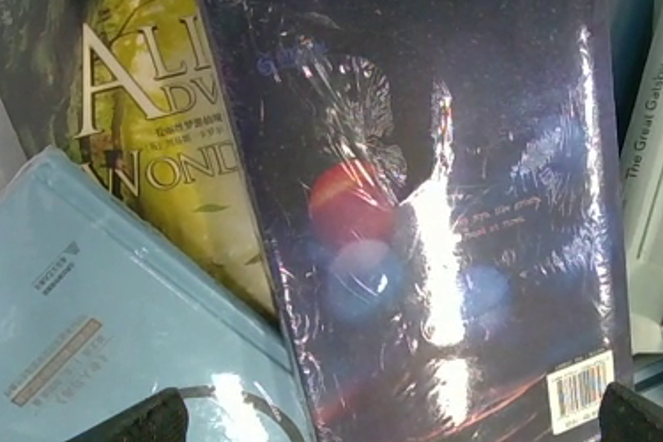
A person stands across from the camera looking straight at it. To that person, is the pale mint book at (64, 313) on the right or left side of the plastic-wrapped navy book at (423, 94)?
right
If a card slides sideways across the lens and the plastic-wrapped navy book at (423, 94) is still visible after the pale mint book at (64, 313) is hidden, which side did the card come from, right or left?
left
If the image were displayed upside down on a monitor, which of the plastic-wrapped navy book at (423, 94) or the pale mint book at (64, 313) would a viewer see further up the screen?
the pale mint book
